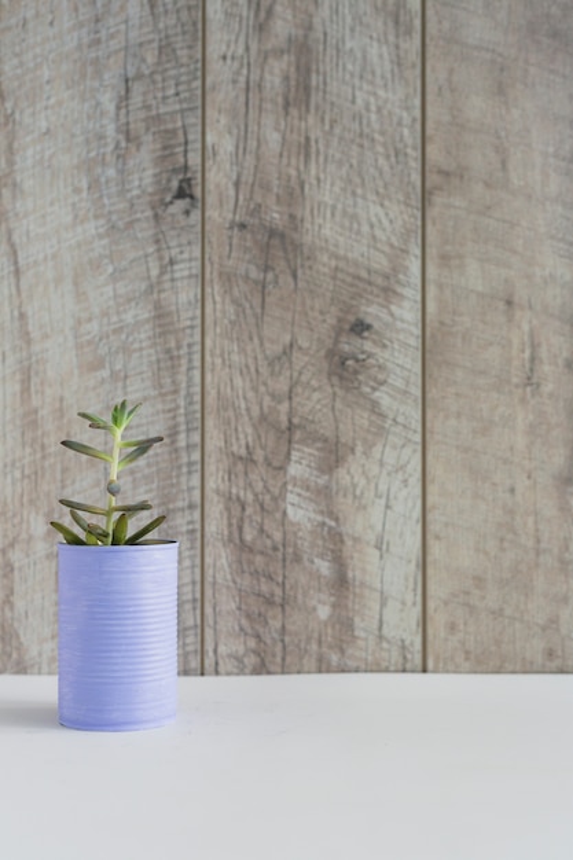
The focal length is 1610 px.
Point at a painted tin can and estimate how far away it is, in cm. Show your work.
Pixel: (117, 636)
Edges: (116, 730), (118, 547)
Size in the image = √((118 − 116)² + (730 − 547)²) = 183 px
Physical size ≈ 10.9 cm
Depth = focal length × physical size / size in the image = 1610 × 10.9 / 183 = 95.9 cm
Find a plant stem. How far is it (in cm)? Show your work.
Pixel: (113, 480)
Edges: (107, 546), (117, 429)
Size in the image = √((117 − 107)² + (546 − 429)²) = 117 px
Physical size ≈ 7.2 cm
Depth = focal length × physical size / size in the image = 1610 × 7.2 / 117 = 99.1 cm
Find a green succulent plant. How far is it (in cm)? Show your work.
Pixel: (113, 487)
Edges: (103, 546), (122, 400)
Size in the image = √((122 − 103)² + (546 − 400)²) = 147 px
Physical size ≈ 9.0 cm
Depth = focal length × physical size / size in the image = 1610 × 9.0 / 147 = 98.6 cm
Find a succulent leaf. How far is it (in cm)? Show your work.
Pixel: (87, 449)
Edges: (63, 441), (110, 459)
Size in the image = √((110 − 63)² + (459 − 441)²) = 50 px
Physical size ≈ 3.1 cm
Depth = focal length × physical size / size in the image = 1610 × 3.1 / 50 = 99.8 cm
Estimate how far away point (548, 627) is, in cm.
115.8
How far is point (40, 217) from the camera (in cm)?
115.2
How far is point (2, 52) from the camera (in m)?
1.152
